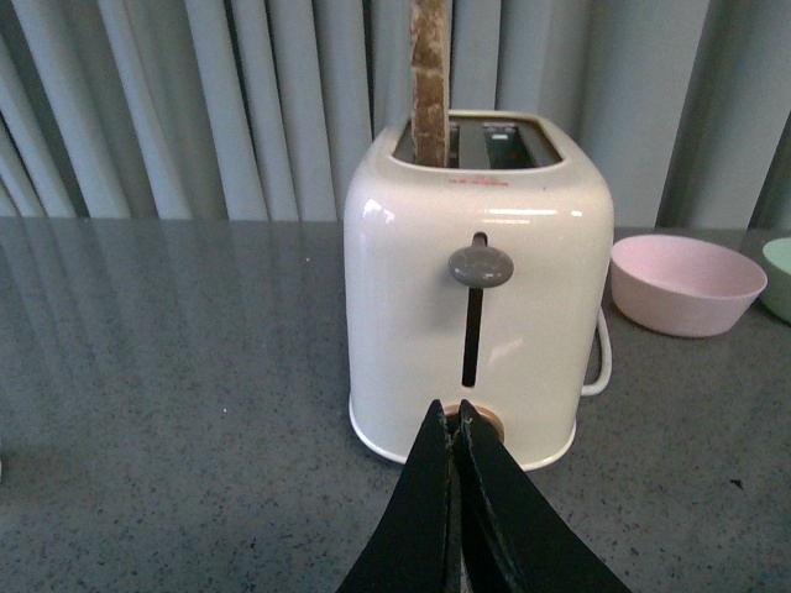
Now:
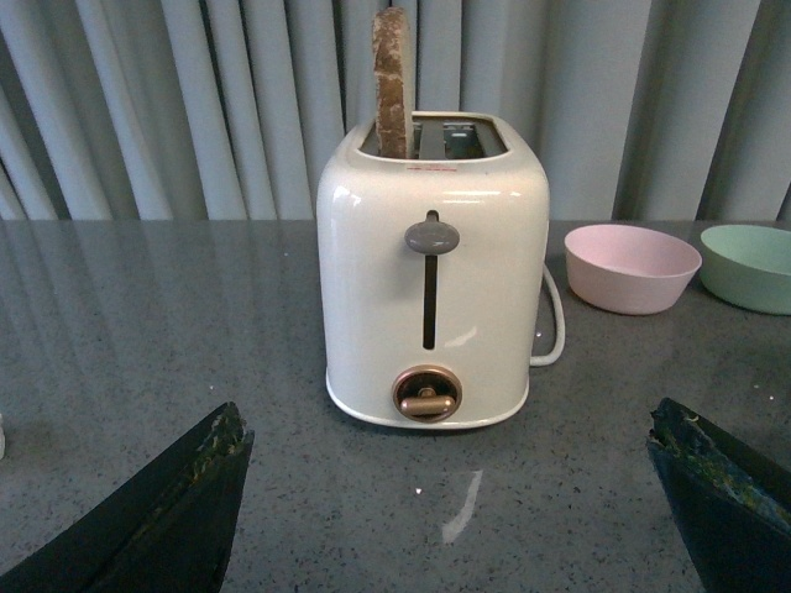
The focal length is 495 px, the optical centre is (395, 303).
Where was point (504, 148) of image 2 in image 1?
[558, 157]
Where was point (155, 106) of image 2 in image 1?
[174, 101]
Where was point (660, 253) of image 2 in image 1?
[719, 271]
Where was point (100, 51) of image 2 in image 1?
[119, 43]
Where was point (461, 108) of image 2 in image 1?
[498, 104]
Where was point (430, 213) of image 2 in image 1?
[478, 235]
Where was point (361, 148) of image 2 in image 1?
[394, 154]
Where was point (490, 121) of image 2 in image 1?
[535, 123]
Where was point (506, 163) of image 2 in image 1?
[563, 176]
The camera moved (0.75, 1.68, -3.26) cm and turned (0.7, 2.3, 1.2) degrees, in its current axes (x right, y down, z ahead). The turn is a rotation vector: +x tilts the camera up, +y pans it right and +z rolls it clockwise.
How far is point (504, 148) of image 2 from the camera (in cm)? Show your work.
In image 1: (558, 157)
Lens distortion: small
With the camera's turn undone = (558, 157) rotated by (-0.7, -2.3, -1.2) degrees = (533, 162)
Parallax in x = 533 - 504 = 29 px
Pixels from centre = 533 - 395 = 138 px
Depth = (focal length × move right - pixels from centre × move ahead) / parallax = (495 × 0.75 - 138 × (-3.26)) / 29 = (371.25 - (-449.88)) / 29 = 821.13 / 29 = 28.3 cm
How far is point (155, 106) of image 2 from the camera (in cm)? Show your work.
In image 1: (174, 101)
Lens distortion: small
With the camera's turn undone = (174, 101) rotated by (-0.7, -2.3, -1.2) degrees = (147, 109)
Parallax in x = 147 - 155 = -8 px, too small to triangulate
Depth ≈ 59.4 cm
